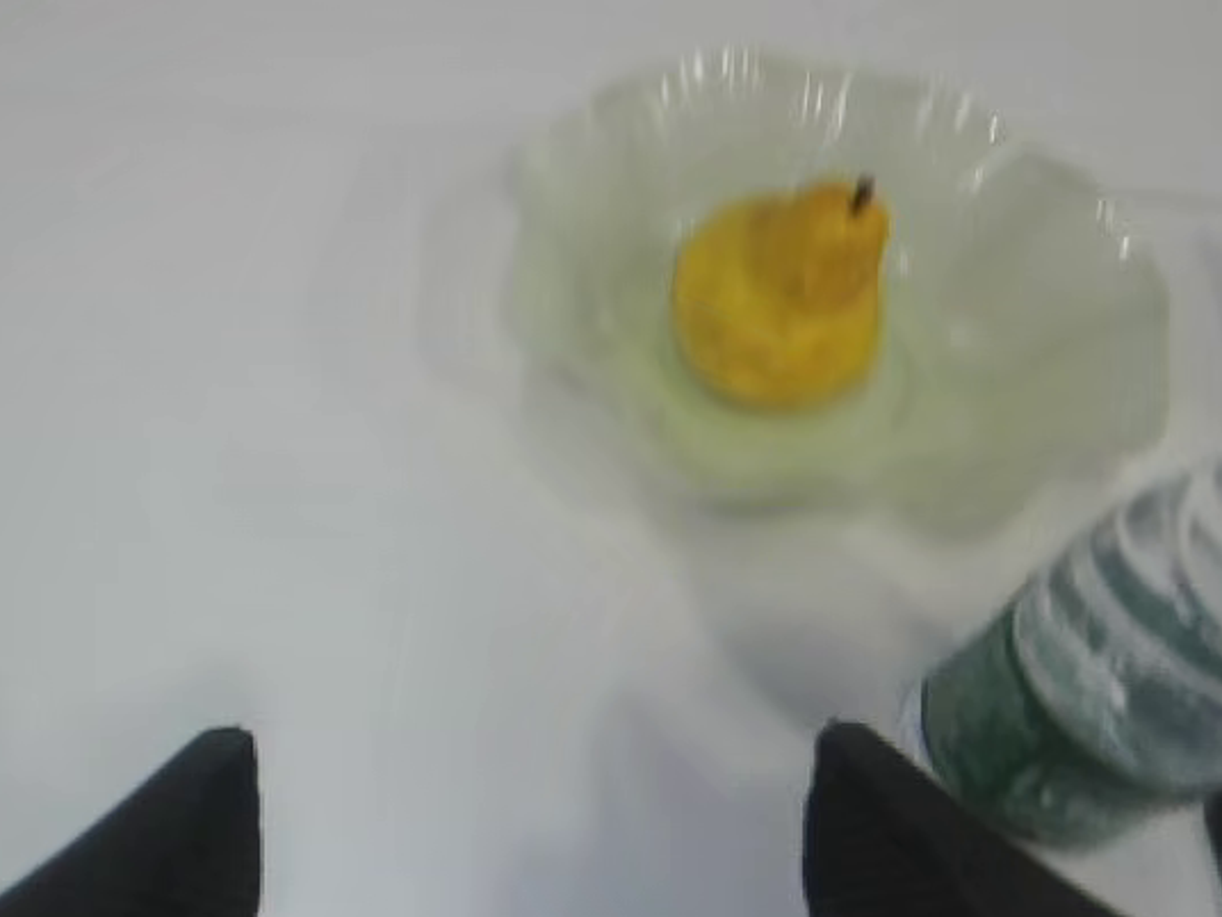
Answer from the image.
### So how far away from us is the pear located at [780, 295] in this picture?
Roughly 34.4cm.

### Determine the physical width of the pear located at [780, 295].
6.5cm or so.

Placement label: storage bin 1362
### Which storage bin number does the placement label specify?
Storage bin 1362

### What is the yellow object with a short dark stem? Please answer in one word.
Pear

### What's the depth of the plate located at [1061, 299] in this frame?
I'd say 38.7cm.

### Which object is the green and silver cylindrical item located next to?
It is next to the translucent dish with a wavy rim.

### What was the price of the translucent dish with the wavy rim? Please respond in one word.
Unknown

